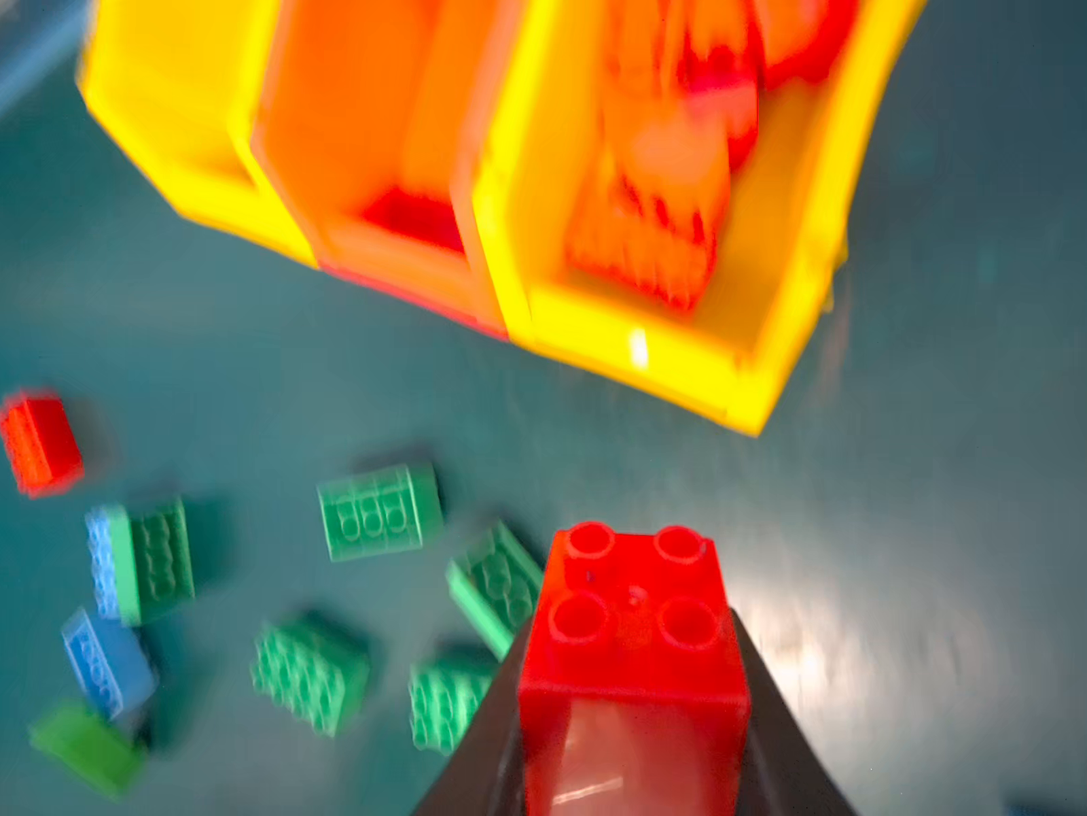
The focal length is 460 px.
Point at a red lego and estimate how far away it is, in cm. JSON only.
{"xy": [636, 698], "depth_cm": 6.1}
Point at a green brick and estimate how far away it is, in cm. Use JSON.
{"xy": [382, 514], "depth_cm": 24.9}
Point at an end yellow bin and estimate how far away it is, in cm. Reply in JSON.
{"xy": [713, 358], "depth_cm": 17.5}
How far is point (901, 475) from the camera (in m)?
0.200
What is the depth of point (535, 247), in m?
0.192
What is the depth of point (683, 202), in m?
0.186
